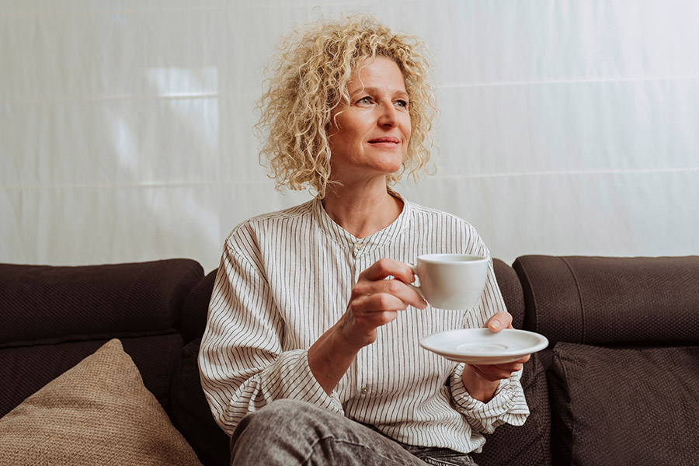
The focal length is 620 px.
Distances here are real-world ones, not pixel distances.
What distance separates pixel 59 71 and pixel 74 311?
38.9 inches

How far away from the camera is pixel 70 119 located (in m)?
2.25

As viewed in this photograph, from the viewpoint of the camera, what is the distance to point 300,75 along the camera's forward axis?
1.50 metres

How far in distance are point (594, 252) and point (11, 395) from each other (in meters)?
1.89

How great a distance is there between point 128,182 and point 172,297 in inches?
25.7

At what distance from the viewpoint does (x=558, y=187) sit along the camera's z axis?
2180 millimetres

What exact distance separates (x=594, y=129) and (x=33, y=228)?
6.78 ft

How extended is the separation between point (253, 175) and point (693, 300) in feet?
4.76

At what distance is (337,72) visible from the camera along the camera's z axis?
143 cm

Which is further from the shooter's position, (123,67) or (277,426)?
(123,67)

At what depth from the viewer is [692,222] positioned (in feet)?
7.18

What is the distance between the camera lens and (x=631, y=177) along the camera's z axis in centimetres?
216

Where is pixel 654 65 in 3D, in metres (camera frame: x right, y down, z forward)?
(1.07, -0.59, 2.15)

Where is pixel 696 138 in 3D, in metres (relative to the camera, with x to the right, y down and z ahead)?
(1.22, -0.33, 2.17)

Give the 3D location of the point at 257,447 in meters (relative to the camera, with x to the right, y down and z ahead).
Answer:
(-0.14, 0.32, 0.92)

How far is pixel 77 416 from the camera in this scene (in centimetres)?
146

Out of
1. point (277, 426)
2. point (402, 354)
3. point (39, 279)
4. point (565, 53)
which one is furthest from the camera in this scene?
point (565, 53)

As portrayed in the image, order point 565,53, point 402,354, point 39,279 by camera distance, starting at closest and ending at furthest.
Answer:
1. point 402,354
2. point 39,279
3. point 565,53

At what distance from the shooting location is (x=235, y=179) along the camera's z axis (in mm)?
2229

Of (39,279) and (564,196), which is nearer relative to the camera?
(39,279)

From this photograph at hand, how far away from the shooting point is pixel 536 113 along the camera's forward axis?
2172mm

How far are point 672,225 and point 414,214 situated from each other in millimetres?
1202

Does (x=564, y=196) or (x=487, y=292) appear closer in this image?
(x=487, y=292)
